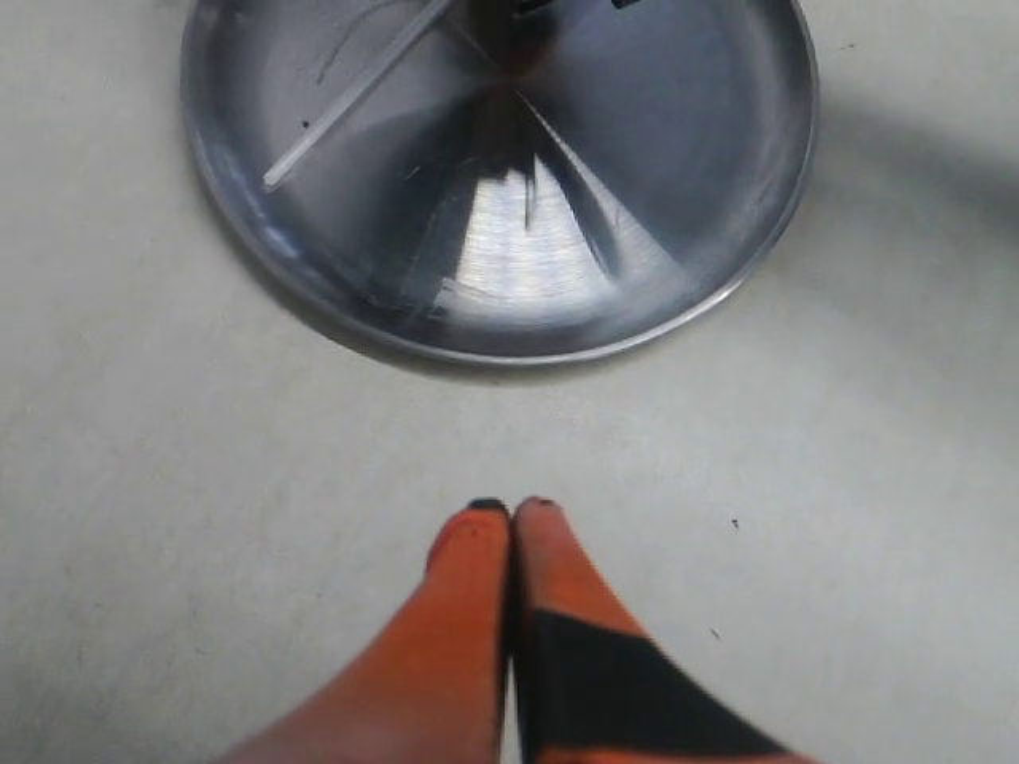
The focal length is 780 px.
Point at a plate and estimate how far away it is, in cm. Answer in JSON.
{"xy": [701, 144], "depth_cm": 33.2}
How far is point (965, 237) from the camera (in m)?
0.332
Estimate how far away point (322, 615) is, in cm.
26.7
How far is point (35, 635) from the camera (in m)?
0.261
